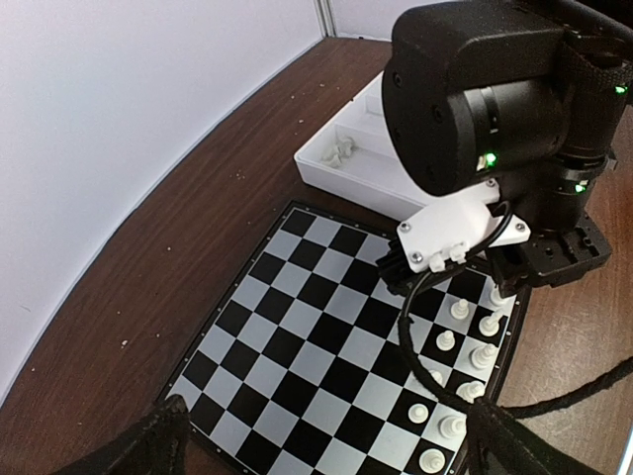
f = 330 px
What's the left-right and up-down distance between where the gripper is pointing and the small white nub at 431,459? Use a full sentence. -> Lining up the fingers on the small white nub at 431,459 means moving them 0.08 m to the right and 0.15 m down.
Which way must you shift to be aligned with the white pawn at 460,307: left or right? Use a full sentence. -> Relative to the gripper, the white pawn at 460,307 is on the right.
how much further forward from the gripper tips to the small white nub at 431,459
Use a full sentence. -> To be level with the small white nub at 431,459, the gripper must still advance 0.06 m.
